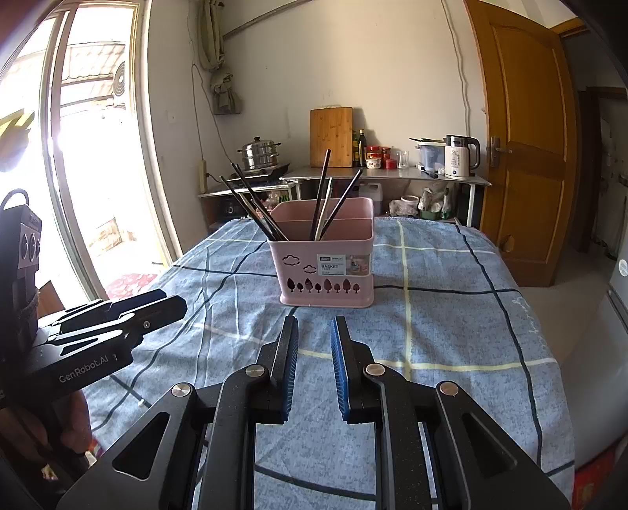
Please give distance of the spot at 180,106 from the spot at 449,82. In m, please. Reply in plain English.
Straight-line distance, the spot at 180,106 to the spot at 449,82: 1.84 m.
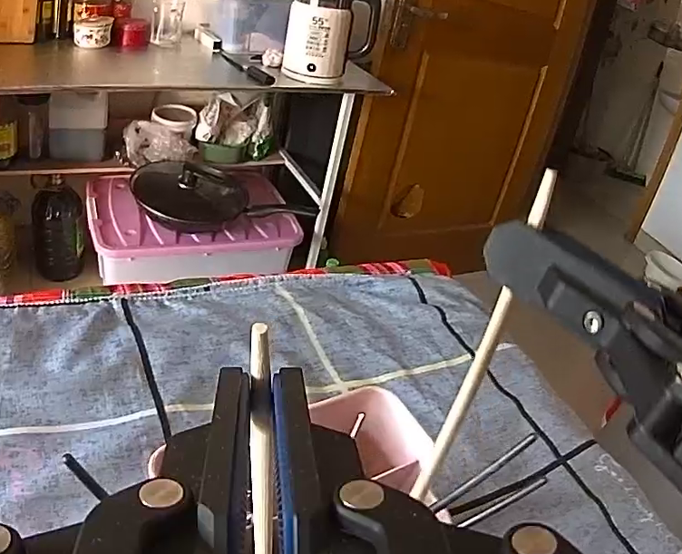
Please give distance of the spot at 144,379 from the spot at 439,68. In m, please. Reply in plain English.
Straight-line distance, the spot at 144,379 to the spot at 439,68: 1.30 m.
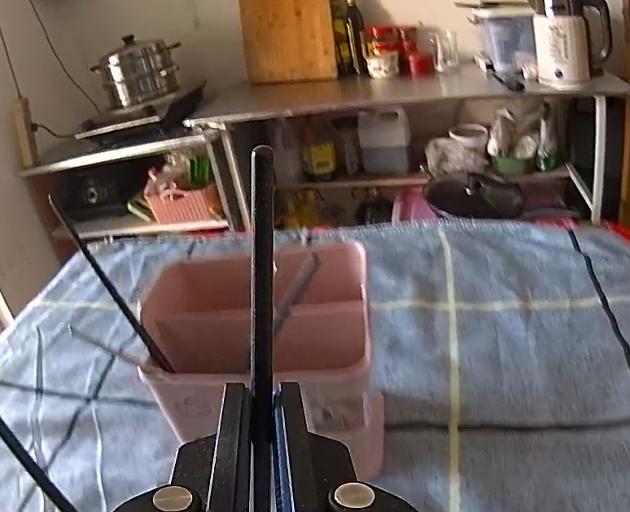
Please give distance of the spot at 303,224 from the spot at 45,511. In m, please. Reply in plain English.
Straight-line distance, the spot at 303,224 to the spot at 45,511: 1.44 m.
